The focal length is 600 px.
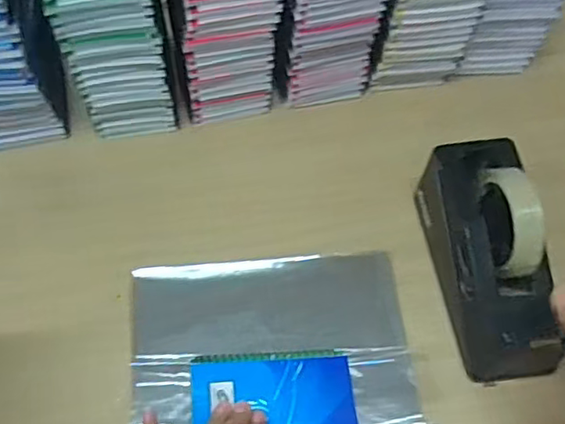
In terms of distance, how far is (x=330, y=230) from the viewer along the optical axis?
913mm

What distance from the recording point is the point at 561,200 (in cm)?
73.0

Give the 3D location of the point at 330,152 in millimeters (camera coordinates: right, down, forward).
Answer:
(69, -87, 897)

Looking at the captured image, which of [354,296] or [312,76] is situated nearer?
[354,296]

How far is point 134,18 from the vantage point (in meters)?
0.54

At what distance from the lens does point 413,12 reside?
2.070ft

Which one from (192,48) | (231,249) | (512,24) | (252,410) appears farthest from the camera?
(231,249)

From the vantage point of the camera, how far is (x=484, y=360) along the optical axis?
539 mm

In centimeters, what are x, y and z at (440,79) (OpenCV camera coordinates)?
(19.2, -16.2, 75.7)

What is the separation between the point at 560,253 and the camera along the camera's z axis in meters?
0.74

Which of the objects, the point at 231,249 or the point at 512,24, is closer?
the point at 512,24

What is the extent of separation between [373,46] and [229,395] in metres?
0.40

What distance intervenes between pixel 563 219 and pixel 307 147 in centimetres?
34.3

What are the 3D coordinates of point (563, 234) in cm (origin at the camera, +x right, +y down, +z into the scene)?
(32.4, 2.6, 73.2)

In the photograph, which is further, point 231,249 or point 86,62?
point 231,249

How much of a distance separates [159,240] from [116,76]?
28.5 cm

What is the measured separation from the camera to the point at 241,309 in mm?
589

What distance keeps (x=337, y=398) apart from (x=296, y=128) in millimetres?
473

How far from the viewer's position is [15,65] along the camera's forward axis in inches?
22.35

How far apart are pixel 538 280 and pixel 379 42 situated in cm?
29.5

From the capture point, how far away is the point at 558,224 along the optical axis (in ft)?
2.41

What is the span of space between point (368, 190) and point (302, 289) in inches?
13.58

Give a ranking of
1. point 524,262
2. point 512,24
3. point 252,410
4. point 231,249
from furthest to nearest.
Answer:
point 231,249 → point 512,24 → point 524,262 → point 252,410
